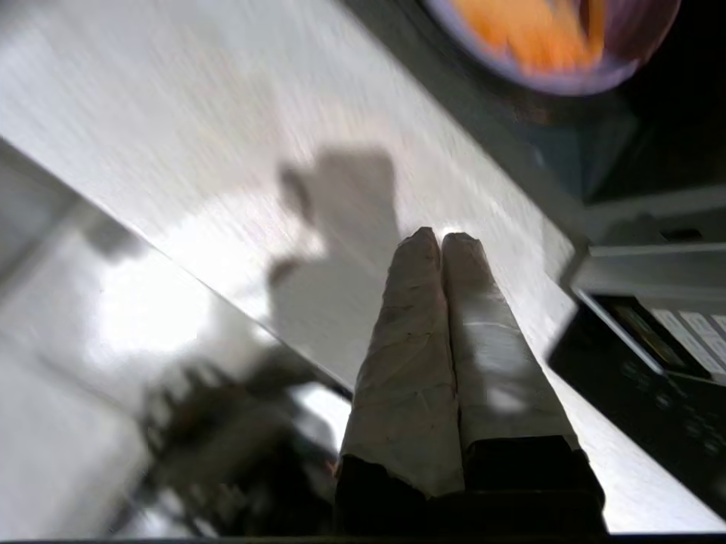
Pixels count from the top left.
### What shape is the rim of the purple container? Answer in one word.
Round

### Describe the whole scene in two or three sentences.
Two pale, wrapped gripper fingers point over a light-colored surface that has a dark shadow on it. At the top right is a purple bowl-like container with something orange inside, and a dark appliance-like object with a grey edge sits at the right. The lower left shows a shiny, light tiled floor with a blurry dark object.

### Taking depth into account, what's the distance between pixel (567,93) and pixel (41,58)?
30.1 cm

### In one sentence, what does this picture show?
A gripper with two pale, tapered fingers is held over a light surface, near a purple container of orange items and a dark, boxy object.

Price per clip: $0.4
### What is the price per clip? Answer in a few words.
$0.4 per clip

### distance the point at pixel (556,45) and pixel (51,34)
29.2 cm

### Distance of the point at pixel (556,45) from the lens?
28.6 cm

